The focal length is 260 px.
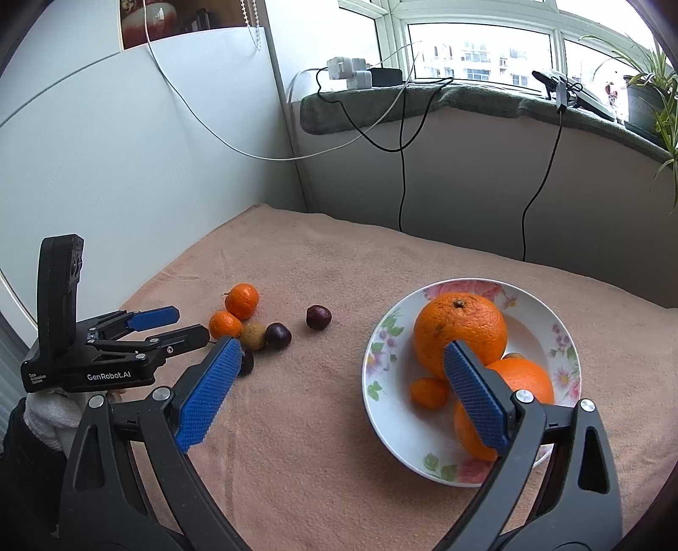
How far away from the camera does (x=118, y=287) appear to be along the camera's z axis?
0.298 metres

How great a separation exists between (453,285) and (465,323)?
75 millimetres

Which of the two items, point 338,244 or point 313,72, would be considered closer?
point 338,244

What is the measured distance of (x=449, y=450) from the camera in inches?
5.07

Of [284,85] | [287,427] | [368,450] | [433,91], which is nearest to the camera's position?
[368,450]

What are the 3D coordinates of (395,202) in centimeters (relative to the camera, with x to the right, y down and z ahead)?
(10.4, -12.4, 47.9)

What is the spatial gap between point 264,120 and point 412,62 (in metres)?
0.871

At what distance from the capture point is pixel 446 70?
833 millimetres

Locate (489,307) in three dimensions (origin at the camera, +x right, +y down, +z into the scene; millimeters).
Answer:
(105, 28, 162)

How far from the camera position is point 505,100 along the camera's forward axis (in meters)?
0.265

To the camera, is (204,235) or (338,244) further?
(204,235)

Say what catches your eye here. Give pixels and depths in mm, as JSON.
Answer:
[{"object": "floral bowl", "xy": [383, 339], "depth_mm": 198}]

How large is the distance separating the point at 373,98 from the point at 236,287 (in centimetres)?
37.3

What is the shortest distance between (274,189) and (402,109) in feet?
1.050

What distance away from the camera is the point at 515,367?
0.117 metres

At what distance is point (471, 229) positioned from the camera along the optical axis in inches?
16.37

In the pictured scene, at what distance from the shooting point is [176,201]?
14.19 inches

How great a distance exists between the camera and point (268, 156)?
1.645 ft
